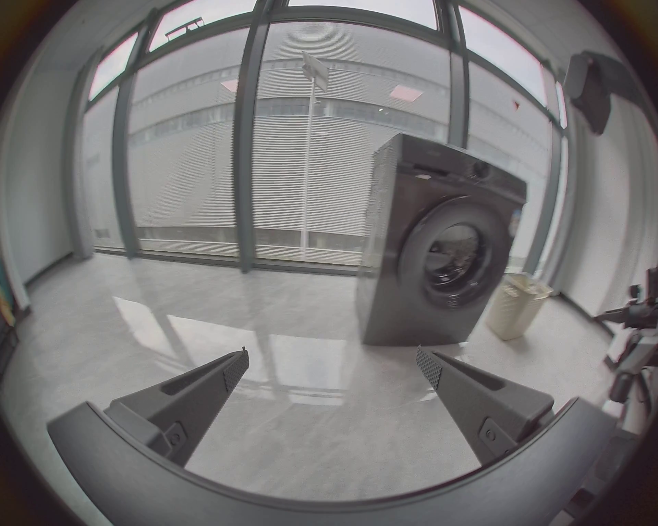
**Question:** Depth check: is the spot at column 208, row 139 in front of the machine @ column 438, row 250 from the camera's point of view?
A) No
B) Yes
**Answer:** A)

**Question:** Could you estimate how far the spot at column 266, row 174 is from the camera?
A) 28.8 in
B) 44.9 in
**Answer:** B)

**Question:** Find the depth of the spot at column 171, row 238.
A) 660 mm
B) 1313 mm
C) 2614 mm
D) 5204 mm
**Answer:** B)

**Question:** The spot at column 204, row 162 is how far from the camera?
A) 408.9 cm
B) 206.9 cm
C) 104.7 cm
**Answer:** C)

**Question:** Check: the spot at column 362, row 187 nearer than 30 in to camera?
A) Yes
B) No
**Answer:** B)

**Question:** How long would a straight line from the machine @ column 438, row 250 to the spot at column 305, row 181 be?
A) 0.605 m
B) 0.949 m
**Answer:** B)

